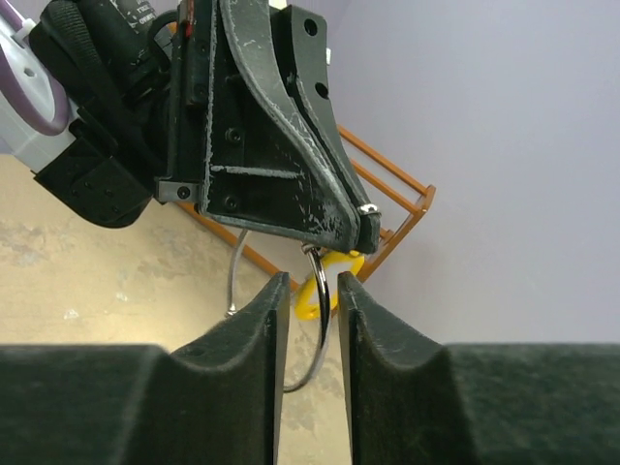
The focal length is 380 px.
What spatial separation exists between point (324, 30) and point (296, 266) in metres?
0.64

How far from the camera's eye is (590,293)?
560 mm

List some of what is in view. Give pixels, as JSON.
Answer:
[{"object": "keyring", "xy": [324, 323]}]

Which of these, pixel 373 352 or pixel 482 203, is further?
pixel 482 203

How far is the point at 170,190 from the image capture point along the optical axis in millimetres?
171

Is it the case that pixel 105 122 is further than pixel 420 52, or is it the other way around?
pixel 420 52

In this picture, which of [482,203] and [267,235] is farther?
[267,235]

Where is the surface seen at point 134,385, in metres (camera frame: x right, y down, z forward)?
(-0.016, 0.013, 0.033)

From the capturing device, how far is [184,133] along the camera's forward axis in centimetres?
17.4

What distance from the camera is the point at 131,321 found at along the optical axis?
545 millimetres

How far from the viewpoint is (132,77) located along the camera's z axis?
0.21 m

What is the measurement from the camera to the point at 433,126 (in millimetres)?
717

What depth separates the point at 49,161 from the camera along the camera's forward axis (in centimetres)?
24.0

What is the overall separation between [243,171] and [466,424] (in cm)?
13.8

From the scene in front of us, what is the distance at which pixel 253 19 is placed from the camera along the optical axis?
15.7cm

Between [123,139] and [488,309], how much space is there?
63.6cm

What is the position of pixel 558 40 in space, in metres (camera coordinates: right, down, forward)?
(0.364, -0.297, 0.565)

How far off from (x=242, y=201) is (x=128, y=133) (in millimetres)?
111
